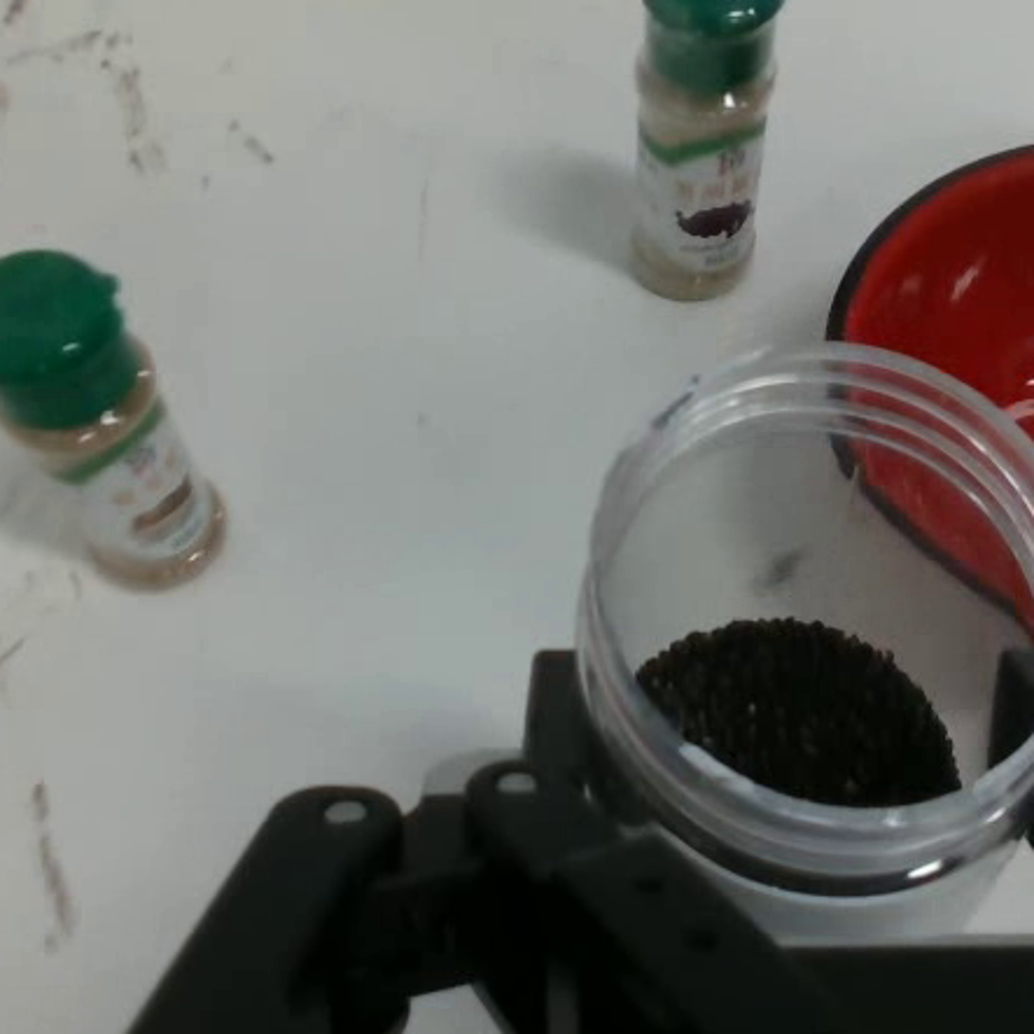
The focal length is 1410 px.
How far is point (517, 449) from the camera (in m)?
0.408
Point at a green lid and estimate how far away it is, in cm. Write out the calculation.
Location: (36, 320)
Opposite edges: (15, 255), (68, 425)
Span in pixels = √((68 - 15)² + (425 - 255)²) = 178 px
Actual span ≈ 3.9 cm
Depth = focal length × actual span / span in pixels = 1410 × 3.9 / 178 = 30.9 cm
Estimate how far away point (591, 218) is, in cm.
45.1
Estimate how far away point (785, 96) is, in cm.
47.4
